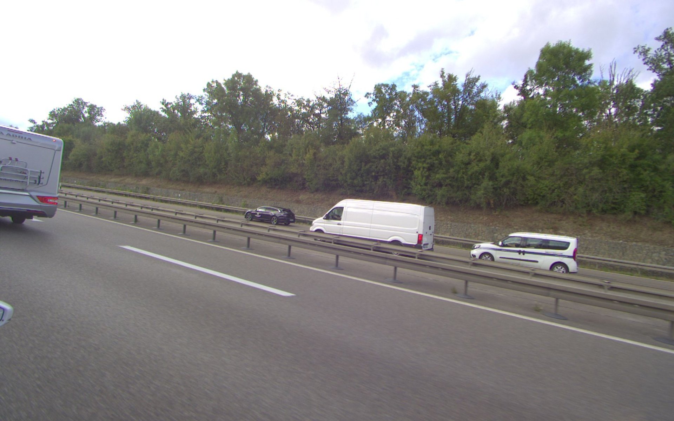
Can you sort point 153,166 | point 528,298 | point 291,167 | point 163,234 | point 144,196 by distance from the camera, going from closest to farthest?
point 528,298 < point 163,234 < point 291,167 < point 144,196 < point 153,166

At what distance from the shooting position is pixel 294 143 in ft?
127

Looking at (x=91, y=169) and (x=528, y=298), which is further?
(x=91, y=169)

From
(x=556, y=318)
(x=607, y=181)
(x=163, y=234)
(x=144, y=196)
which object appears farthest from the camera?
(x=144, y=196)

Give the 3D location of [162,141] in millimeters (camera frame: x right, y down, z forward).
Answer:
(-29340, -12547, 57612)

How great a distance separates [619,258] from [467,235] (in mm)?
9032

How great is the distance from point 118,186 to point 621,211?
2341 inches

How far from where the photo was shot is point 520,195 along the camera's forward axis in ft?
85.8

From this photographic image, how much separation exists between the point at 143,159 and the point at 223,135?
1637 cm

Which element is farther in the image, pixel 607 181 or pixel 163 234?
pixel 607 181

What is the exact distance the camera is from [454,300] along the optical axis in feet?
27.2

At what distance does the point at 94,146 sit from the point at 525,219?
7108cm

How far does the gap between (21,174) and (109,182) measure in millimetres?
53419

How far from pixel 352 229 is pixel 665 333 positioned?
39.9 feet

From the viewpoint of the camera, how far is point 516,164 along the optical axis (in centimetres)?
2516

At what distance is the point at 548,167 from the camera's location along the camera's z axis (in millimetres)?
26495

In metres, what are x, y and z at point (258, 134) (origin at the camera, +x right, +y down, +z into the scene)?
(-11.14, -11.50, 48.47)

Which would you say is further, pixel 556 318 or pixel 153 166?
pixel 153 166

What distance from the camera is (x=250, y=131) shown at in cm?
4753

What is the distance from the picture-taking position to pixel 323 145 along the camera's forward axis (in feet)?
123

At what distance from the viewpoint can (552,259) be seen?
1589 centimetres

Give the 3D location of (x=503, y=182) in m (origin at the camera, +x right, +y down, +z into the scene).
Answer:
(12.15, -2.62, 25.51)

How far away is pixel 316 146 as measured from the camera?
39.6 m
